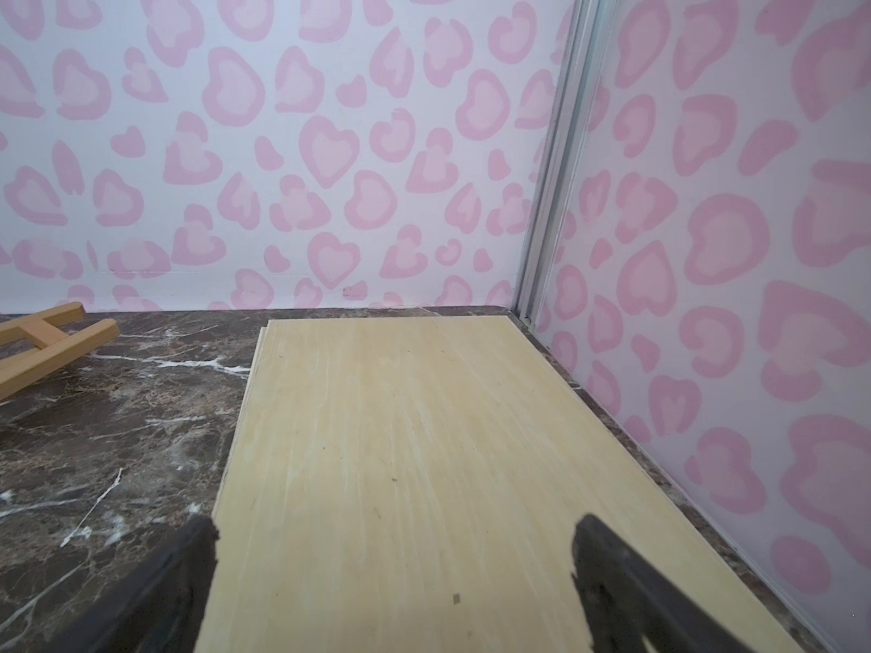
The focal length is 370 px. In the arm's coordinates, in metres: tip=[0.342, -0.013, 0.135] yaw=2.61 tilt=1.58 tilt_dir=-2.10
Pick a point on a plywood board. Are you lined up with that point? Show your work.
Plywood board: at (410, 453)
Where the gripper would land if lowered vertically: below the image
Gap right in the image ≈ 0.015 m
Gap up in the image ≈ 0.146 m
Image right, in the arm's axes = (cos(yaw), sin(yaw)) = (cos(2.61), sin(2.61)) = (-0.862, 0.507)
Image up, in the arm's axes = (-sin(yaw), cos(yaw)) = (-0.507, -0.862)
Move = gap right × image right + gap up × image up = 0.015 × (-0.862, 0.507) + 0.146 × (-0.507, -0.862) = (-0.087, -0.118) m
New position = tip + move = (0.342, -0.013) + (-0.087, -0.118) = (0.255, -0.131) m
Distance to move = √((-0.087)² + (-0.118)²) = 0.147 m
Lined up (within 0.02 m)? 0.147 ≥ 0.02, so no
